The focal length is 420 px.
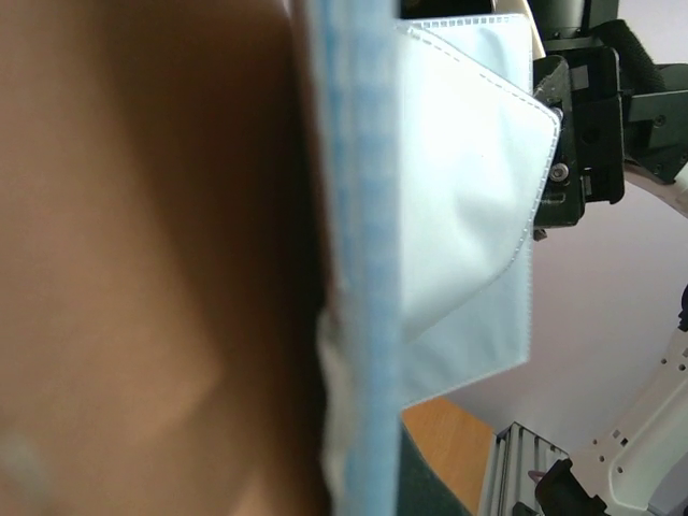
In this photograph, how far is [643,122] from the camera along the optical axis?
9.17 inches

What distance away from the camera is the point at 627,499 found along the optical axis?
40.3 centimetres

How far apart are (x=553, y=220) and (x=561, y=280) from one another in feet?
2.068

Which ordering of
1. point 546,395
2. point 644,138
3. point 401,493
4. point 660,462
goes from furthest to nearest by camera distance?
point 546,395
point 660,462
point 644,138
point 401,493

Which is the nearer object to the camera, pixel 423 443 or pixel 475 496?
pixel 475 496

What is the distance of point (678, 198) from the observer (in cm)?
28.9

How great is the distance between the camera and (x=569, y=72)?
0.171m

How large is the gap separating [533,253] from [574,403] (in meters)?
0.278

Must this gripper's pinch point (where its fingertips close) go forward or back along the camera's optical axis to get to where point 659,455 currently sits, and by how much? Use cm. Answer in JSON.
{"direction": "forward", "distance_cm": 29.5}

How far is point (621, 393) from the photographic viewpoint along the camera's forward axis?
707mm

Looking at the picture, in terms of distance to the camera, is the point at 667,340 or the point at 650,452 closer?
the point at 650,452

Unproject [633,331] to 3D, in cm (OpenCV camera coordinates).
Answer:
(48.2, 12.6, 68.5)

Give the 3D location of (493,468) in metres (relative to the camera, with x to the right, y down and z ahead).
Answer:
(0.242, 0.336, 0.658)

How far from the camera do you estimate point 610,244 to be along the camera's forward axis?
0.679m

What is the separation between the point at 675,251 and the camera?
647 mm

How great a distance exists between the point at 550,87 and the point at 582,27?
0.366ft

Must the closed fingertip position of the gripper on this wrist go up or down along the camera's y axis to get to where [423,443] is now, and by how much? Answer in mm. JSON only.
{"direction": "down", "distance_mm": 250}

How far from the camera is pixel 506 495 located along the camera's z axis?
23.76 inches

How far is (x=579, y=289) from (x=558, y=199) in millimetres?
636

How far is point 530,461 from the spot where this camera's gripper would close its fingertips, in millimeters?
744

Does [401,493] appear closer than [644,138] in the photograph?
Yes

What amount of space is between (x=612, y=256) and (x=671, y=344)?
307mm

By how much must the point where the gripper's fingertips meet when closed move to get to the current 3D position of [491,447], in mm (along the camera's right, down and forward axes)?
(248, 284, 593)

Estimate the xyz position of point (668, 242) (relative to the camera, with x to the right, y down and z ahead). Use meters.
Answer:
(0.510, -0.019, 0.649)

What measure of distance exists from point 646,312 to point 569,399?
19.8cm

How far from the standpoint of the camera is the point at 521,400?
0.772m

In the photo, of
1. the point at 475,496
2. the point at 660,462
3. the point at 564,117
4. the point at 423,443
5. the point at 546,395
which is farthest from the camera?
the point at 546,395
